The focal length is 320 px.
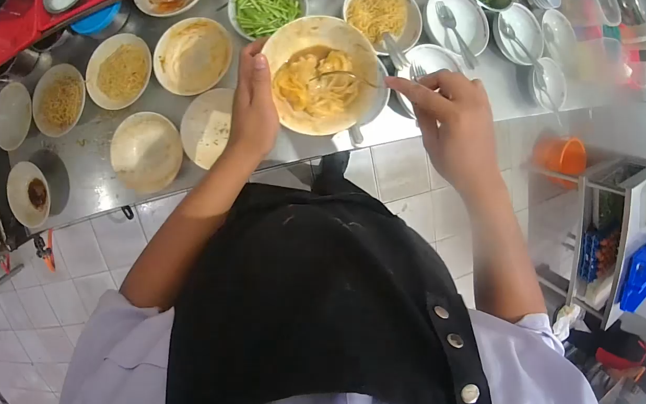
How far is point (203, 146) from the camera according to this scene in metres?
0.600

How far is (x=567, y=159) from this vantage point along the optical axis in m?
1.498

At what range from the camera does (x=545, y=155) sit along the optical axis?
5.587 ft

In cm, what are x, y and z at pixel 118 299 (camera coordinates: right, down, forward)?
(-25.4, 12.2, 32.8)

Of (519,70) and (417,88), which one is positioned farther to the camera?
(519,70)

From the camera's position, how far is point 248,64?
14.09 inches

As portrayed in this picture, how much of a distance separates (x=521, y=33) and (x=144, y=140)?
94.7 centimetres

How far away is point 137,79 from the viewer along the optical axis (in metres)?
0.518

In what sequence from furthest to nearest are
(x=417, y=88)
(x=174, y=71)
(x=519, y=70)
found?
(x=519, y=70)
(x=174, y=71)
(x=417, y=88)

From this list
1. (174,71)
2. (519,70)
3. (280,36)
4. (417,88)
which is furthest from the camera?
(519,70)

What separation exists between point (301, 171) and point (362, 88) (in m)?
1.070

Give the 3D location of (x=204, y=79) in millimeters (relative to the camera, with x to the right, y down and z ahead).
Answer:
(-238, -246, 582)

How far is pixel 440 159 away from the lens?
1.134 ft

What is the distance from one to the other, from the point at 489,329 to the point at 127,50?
2.397ft

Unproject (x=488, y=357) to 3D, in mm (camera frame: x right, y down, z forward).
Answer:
(134, 126, 213)

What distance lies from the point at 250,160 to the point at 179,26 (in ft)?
1.180

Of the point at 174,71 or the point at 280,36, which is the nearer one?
the point at 280,36

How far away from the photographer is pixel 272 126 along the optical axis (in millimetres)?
377

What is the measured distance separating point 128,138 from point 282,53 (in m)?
0.370

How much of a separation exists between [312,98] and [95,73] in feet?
1.567

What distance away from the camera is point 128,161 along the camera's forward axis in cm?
55.3

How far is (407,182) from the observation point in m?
1.598
